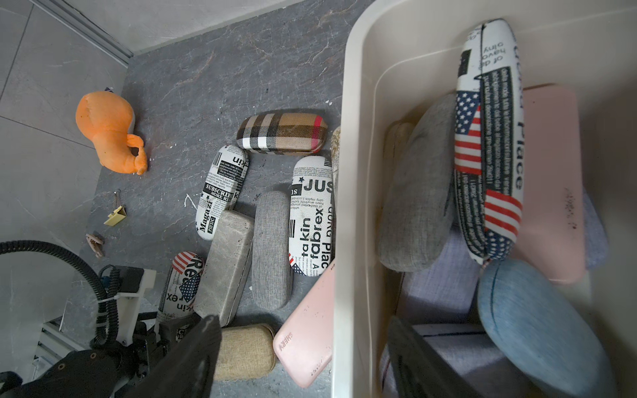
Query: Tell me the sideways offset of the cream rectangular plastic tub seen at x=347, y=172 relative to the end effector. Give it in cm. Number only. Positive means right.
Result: 2.7
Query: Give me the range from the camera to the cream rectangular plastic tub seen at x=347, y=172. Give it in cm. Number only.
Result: 15.1
